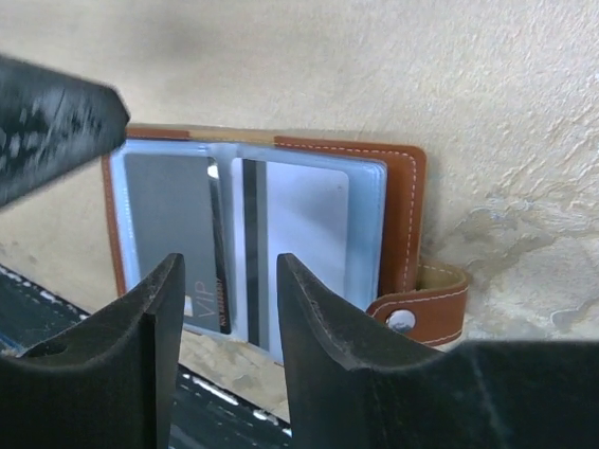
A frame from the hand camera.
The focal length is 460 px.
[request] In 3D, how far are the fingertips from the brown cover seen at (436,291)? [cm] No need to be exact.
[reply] 7 centimetres
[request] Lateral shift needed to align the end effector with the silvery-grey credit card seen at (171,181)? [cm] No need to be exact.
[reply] left by 3 centimetres
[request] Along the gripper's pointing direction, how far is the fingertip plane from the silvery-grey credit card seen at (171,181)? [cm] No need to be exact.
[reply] 6 centimetres
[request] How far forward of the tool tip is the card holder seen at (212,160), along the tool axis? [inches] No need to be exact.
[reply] 2 inches
